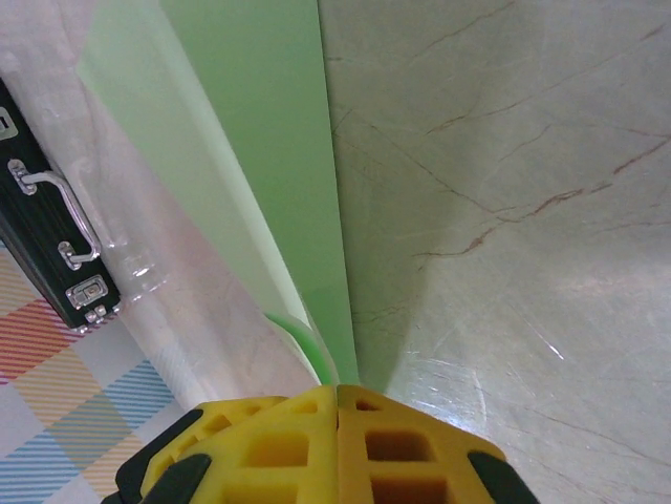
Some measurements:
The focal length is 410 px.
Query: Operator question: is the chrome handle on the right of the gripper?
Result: no
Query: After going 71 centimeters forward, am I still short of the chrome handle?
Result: no
